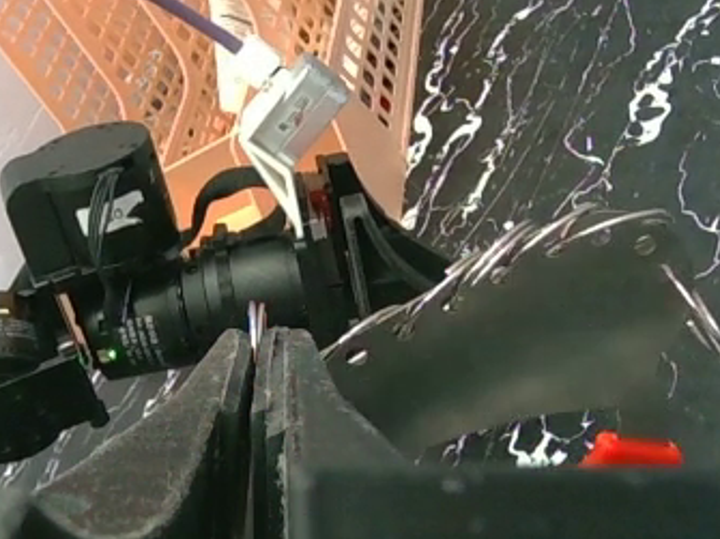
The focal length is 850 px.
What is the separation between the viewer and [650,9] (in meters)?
0.52

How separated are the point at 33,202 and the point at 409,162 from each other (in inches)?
11.58

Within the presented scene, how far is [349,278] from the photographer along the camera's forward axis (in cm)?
38.0

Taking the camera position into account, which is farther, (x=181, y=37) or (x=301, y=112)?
(x=181, y=37)

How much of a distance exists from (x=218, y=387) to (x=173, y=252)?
0.29 metres

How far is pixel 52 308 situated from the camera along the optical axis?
0.38 meters

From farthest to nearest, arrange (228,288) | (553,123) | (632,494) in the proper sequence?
(553,123)
(228,288)
(632,494)

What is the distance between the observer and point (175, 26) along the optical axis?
2.240 feet

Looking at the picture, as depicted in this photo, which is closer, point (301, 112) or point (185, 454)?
point (185, 454)

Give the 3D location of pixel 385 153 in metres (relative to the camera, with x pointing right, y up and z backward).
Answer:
(0.017, 0.078, -0.567)

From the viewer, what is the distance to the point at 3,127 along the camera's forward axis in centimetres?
80.4

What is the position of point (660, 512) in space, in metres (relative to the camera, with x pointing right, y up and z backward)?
(0.012, -0.010, -0.034)

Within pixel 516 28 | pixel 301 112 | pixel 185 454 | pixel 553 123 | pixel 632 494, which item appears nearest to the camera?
pixel 632 494

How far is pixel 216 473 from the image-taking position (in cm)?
8.9

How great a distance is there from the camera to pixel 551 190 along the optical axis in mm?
486

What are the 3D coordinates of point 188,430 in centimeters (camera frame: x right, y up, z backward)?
(-1.9, -1.8, -9.3)

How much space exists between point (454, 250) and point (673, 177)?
130 millimetres

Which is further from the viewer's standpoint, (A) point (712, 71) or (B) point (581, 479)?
(A) point (712, 71)

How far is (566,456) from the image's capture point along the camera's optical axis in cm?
39.0

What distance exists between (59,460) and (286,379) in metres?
0.61

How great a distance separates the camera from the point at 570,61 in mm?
537

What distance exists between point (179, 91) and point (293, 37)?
0.15 m

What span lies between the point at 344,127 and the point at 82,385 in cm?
24.4
